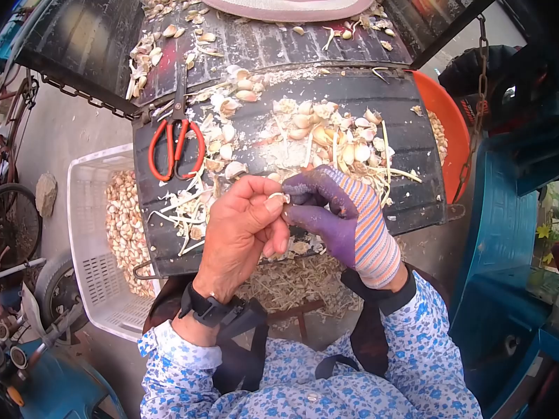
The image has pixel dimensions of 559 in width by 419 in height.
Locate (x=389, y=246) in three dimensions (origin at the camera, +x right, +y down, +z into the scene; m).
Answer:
(0.108, 0.036, 0.188)

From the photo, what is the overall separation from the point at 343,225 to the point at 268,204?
0.076m

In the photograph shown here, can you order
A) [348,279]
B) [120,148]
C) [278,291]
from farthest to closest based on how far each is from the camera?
[278,291]
[120,148]
[348,279]

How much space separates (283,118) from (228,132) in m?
0.084

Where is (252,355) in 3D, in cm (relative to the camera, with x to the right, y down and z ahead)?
(-5.3, 30.0, 36.6)

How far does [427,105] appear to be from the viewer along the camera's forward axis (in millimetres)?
654

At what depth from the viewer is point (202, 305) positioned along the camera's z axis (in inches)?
7.99

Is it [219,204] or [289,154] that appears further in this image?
[289,154]

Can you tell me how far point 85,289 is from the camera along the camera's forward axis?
1.419ft

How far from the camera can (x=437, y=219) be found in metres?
0.315

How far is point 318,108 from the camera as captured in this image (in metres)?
0.280

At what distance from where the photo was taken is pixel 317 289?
706 millimetres

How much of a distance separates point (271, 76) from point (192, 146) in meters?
0.169

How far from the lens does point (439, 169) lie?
0.310 metres

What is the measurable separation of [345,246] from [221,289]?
5.28 inches

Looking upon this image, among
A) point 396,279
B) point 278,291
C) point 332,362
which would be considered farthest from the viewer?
point 278,291

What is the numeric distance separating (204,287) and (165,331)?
94 millimetres

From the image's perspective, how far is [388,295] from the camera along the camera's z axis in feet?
0.646

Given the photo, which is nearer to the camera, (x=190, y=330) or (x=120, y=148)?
(x=190, y=330)

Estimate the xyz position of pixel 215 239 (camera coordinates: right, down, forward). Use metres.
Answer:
(-0.061, 0.028, 0.197)

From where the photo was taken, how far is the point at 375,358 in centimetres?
28.6

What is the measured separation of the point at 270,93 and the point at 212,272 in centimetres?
26.6
